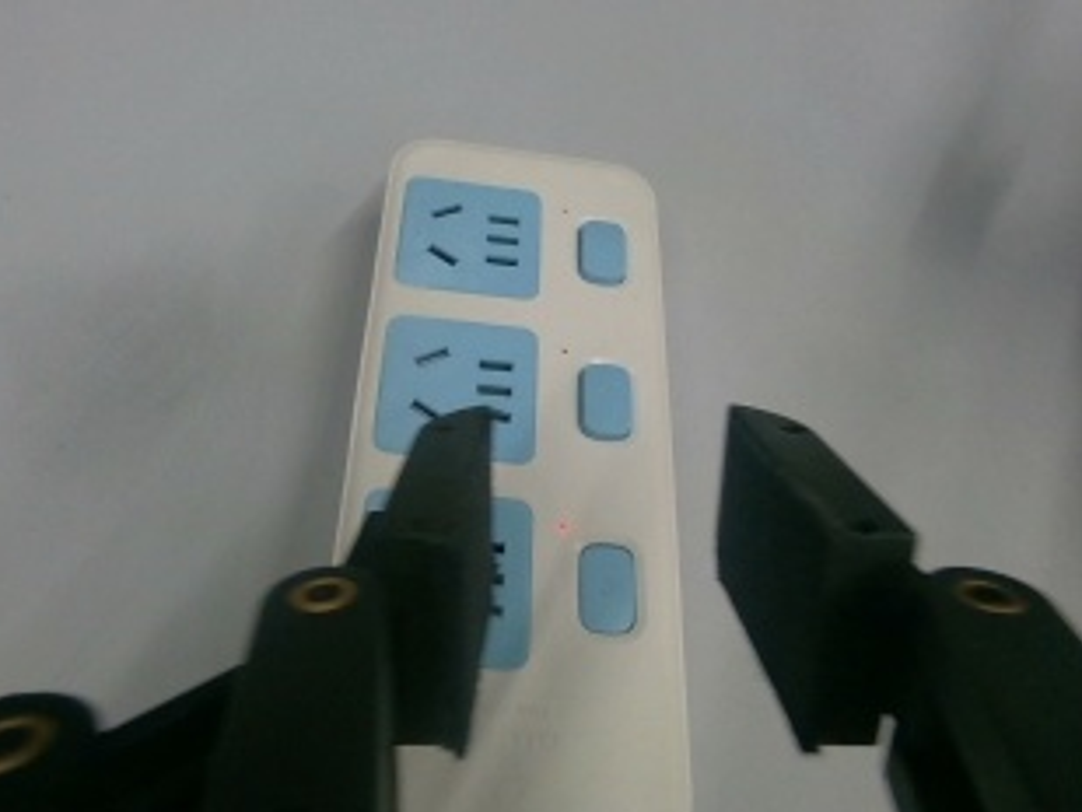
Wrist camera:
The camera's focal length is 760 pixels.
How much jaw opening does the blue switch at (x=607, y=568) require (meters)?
roughly 0.011 meters
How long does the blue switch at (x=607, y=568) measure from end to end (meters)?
About 0.017 meters, I think.
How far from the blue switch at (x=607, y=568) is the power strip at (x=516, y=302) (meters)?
About 0.065 meters.
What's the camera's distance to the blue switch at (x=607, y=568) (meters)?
The blue switch at (x=607, y=568) sits about 0.153 meters away.
